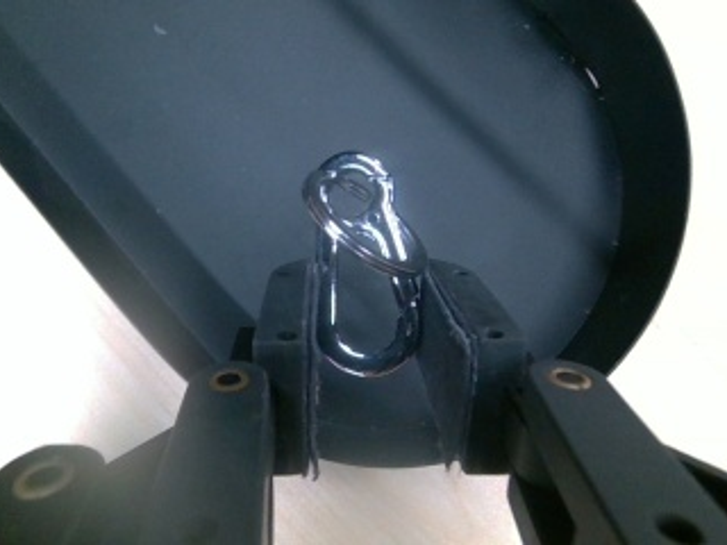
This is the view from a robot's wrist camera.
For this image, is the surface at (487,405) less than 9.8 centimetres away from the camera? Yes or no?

Yes

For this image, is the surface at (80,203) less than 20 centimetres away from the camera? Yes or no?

Yes

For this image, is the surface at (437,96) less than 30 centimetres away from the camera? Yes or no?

Yes

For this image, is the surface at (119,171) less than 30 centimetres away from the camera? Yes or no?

Yes

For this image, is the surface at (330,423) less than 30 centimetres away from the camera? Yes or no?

Yes

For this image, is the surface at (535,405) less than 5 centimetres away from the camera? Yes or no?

No

